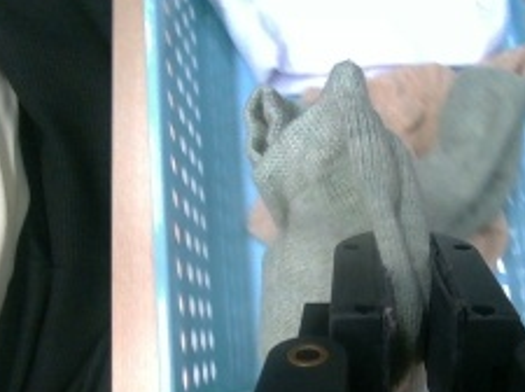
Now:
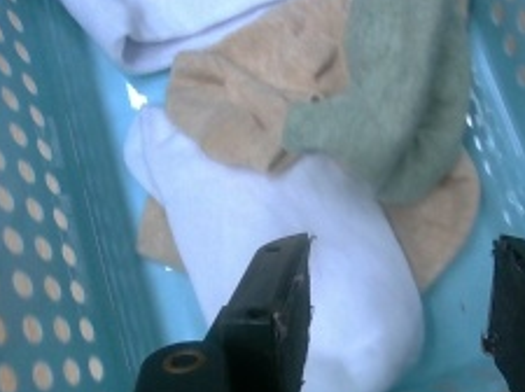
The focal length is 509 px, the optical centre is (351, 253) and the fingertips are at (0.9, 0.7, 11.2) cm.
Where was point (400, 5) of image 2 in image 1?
[489, 108]
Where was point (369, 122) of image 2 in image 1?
[452, 183]
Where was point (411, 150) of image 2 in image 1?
[471, 207]
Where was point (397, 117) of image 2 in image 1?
[471, 184]
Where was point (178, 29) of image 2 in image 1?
[311, 69]
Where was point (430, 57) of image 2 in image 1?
[501, 148]
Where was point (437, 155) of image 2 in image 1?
[485, 211]
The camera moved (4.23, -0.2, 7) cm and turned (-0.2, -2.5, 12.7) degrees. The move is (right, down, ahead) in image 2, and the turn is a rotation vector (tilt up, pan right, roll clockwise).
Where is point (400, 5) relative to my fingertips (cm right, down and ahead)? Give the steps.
Match in image 1: (489, 108)
Lens distortion: small
Corrected for the turn = (489, 108) rotated by (0.2, 2.5, -12.7) degrees = (477, 75)
Parallax in x = 477 - 400 = 77 px
Pixels from centre = 477 - 351 = 126 px
Depth = (focal length * move right - pixels from centre * move ahead) / parallax = (509 * 4.23 - 126 * 7) / 77 = (2153.07 - 882) / 77 = 1271.07 / 77 = 16.5 cm
Right of the camera = (x - centre x) * depth / focal length = (400 - 351) * 16.5 / 509 = 1.6 cm
Down from the camera = (y - centre y) * depth / focal length = (5 - 253) * 16.5 / 509 = -8.0 cm
Offset = (right, down, depth) - fingertips = (1.6, -8.0, 16.5) - (0.9, 0.7, 11.2) = (0.7, -8.7, 5.3) cm
Between the fingers? no
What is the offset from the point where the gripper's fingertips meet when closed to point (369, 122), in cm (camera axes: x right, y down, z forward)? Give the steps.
Match in image 1: (452, 183)
Lens distortion: small
Corrected for the turn = (452, 183) rotated by (0.2, 2.5, -12.7) degrees = (457, 157)
Parallax in x = 457 - 369 = 88 px
Pixels from centre = 457 - 351 = 106 px
Depth = (focal length * move right - pixels from centre * move ahead) / parallax = (509 * 4.23 - 106 * 7) / 88 = (2153.07 - 742) / 88 = 1411.07 / 88 = 16.0 cm
Right of the camera = (x - centre x) * depth / focal length = (369 - 351) * 16.0 / 509 = 0.6 cm
Down from the camera = (y - centre y) * depth / focal length = (122 - 253) * 16.0 / 509 = -4.1 cm
Offset = (right, down, depth) - fingertips = (0.6, -4.1, 16.0) - (0.9, 0.7, 11.2) = (-0.3, -4.8, 4.8) cm
Between the fingers? no
